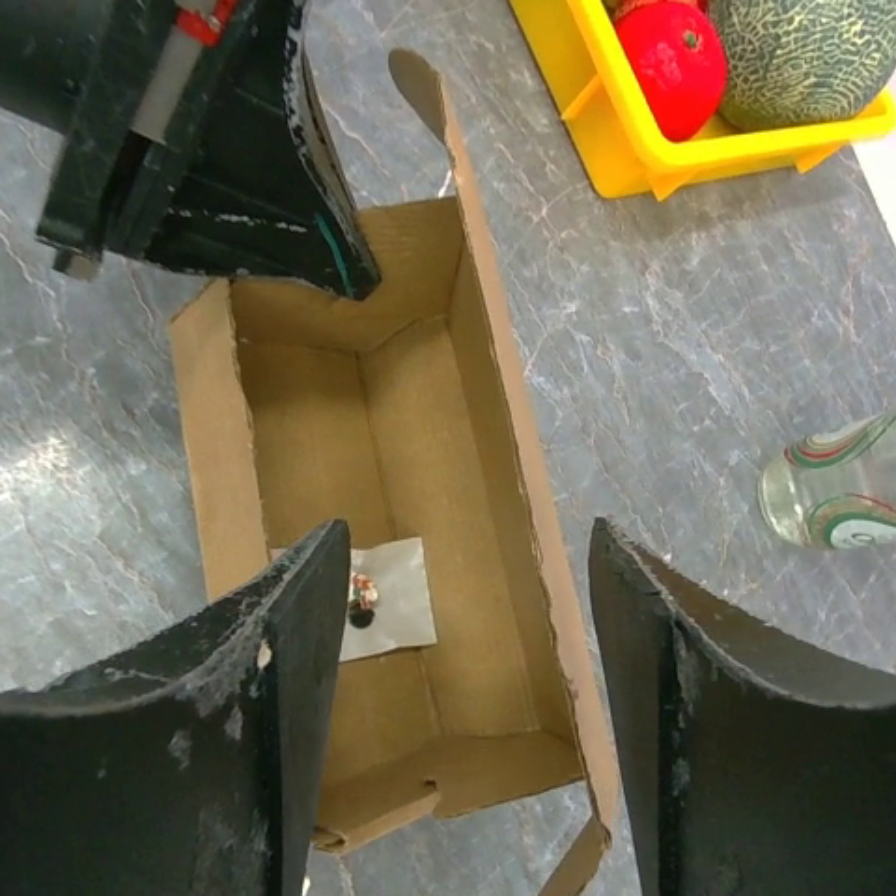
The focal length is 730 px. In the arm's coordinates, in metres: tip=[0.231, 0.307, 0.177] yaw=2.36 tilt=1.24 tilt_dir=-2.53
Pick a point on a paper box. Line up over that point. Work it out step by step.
Paper box: at (389, 430)
Where the gripper would land: (280, 612)
Gap right in the image ≈ 0.037 m
Gap up in the image ≈ 0.075 m
Image right, in the arm's axes = (cos(yaw), sin(yaw)) = (cos(2.36), sin(2.36)) = (-0.710, 0.704)
Image up, in the arm's axes = (-sin(yaw), cos(yaw)) = (-0.704, -0.710)
Move = gap right × image right + gap up × image up = 0.037 × (-0.710, 0.704) + 0.075 × (-0.704, -0.710) = (-0.079, -0.027) m
Target = tip + move = (0.231, 0.307) + (-0.079, -0.027) = (0.152, 0.280) m
Length of the move = √((-0.079)² + (-0.027)²) = 0.083 m
Already lined up (within 0.02 m)? 0.083 ≥ 0.02, so no
